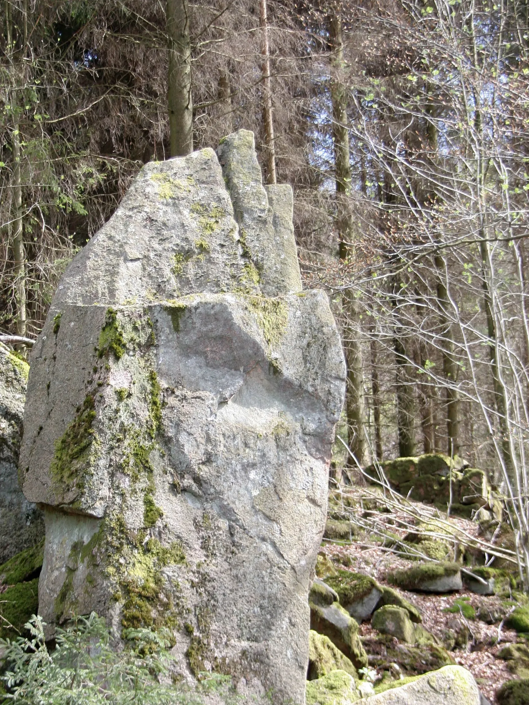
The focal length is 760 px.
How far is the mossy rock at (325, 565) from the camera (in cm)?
713.3
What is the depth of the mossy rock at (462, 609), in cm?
729.7
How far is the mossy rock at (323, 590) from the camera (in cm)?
602.0
